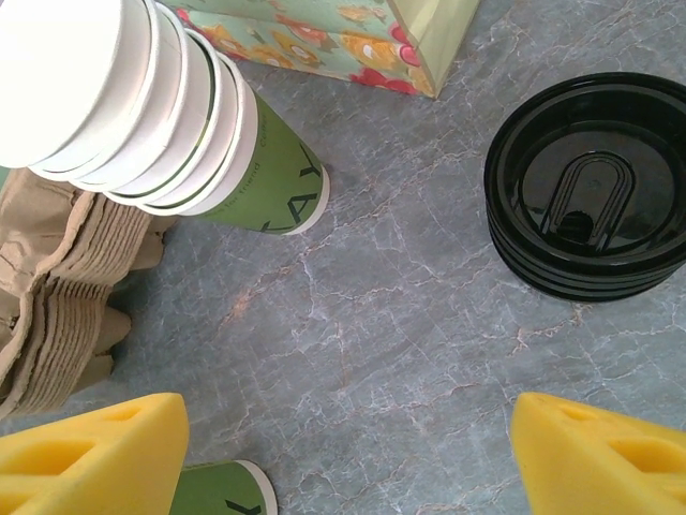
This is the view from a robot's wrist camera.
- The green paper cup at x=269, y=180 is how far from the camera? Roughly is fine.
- Looks like 9 inches.
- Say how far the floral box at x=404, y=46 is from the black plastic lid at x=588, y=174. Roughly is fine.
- Somewhere around 5 inches.
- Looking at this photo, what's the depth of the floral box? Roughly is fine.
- 9 inches.
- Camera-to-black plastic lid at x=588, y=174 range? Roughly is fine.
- It's about 7 inches away.
